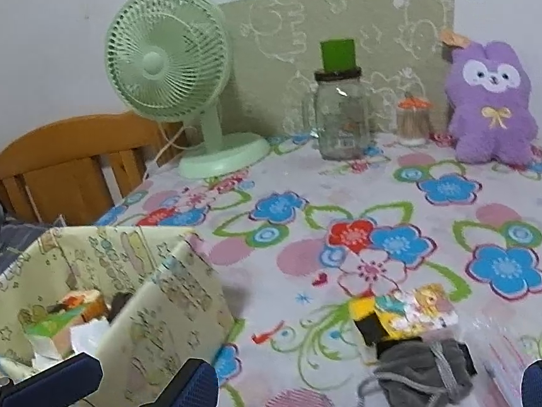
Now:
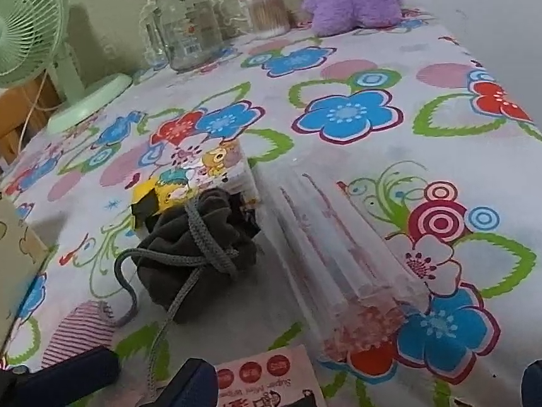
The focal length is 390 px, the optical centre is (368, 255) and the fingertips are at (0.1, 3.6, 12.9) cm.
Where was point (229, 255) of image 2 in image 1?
[459, 389]
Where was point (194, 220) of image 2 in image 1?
[443, 363]
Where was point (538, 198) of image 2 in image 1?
out of view
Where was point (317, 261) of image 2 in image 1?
[519, 405]
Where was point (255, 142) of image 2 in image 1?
[438, 278]
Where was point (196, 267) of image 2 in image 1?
[435, 394]
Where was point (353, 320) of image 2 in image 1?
out of view
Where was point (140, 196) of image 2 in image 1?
[361, 315]
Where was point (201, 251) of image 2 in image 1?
[445, 386]
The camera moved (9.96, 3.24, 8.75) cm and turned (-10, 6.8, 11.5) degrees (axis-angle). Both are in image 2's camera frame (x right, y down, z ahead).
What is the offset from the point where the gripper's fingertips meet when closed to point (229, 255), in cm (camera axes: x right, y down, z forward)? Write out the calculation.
Same point in image 1: (459, 389)
Lens distortion: too large to triangulate
Depth ≈ 15.7 cm
Right of the camera ≈ -5.8 cm
Down from the camera ≈ 0.0 cm
From the fingertips = (right, down, depth) − fingertips = (-5.8, 0.0, 15.7) − (0.1, 3.6, 12.9) = (-5.9, -3.6, 2.8) cm
Between the fingers? no
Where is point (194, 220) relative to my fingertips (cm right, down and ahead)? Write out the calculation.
Same point in image 1: (443, 363)
Lens distortion: too large to triangulate
Depth ≈ 15.1 cm
Right of the camera ≈ -7.3 cm
Down from the camera ≈ -1.4 cm
From the fingertips = (right, down, depth) − fingertips = (-7.3, -1.4, 15.1) − (0.1, 3.6, 12.9) = (-7.4, -5.0, 2.2) cm
Between the fingers? no
